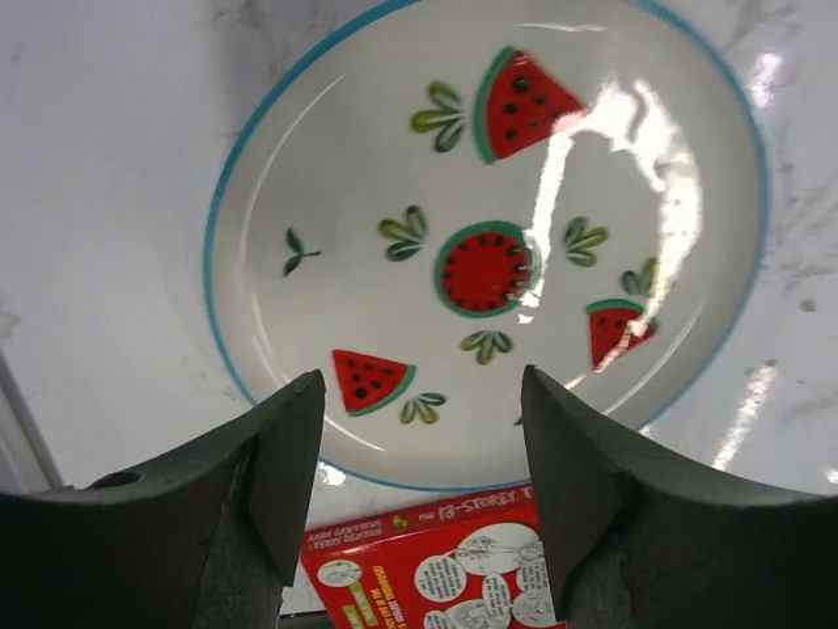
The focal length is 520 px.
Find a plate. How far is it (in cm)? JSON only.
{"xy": [478, 190], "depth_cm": 18.8}
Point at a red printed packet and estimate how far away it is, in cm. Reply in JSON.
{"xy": [455, 562], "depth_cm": 28.2}
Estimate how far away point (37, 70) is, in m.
0.150
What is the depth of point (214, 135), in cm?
16.5
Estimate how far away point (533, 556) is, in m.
0.289
